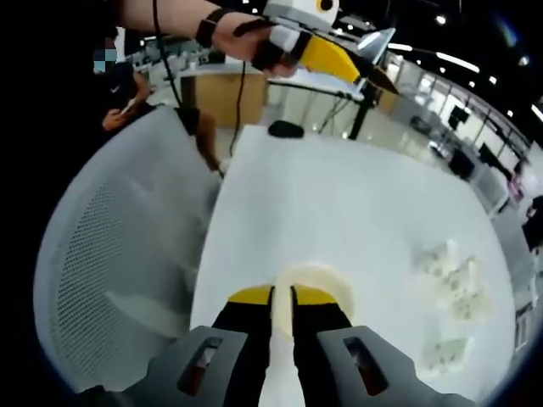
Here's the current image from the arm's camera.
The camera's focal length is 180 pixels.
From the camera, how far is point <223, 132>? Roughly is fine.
around 77 inches
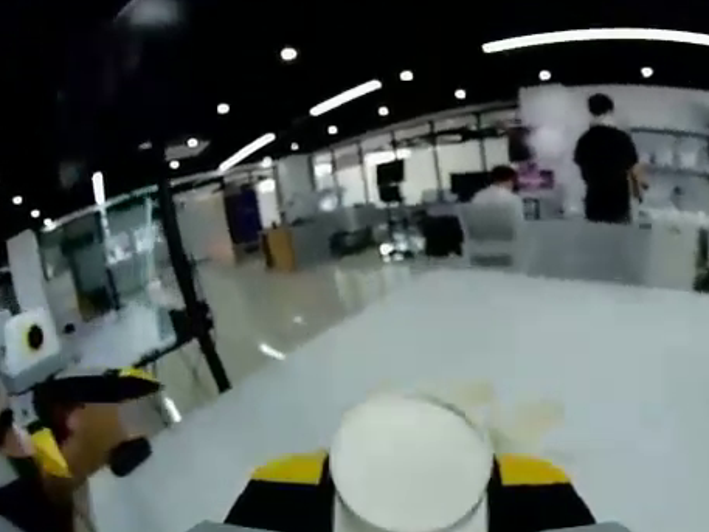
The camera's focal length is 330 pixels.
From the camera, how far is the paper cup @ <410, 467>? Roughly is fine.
around 3 inches
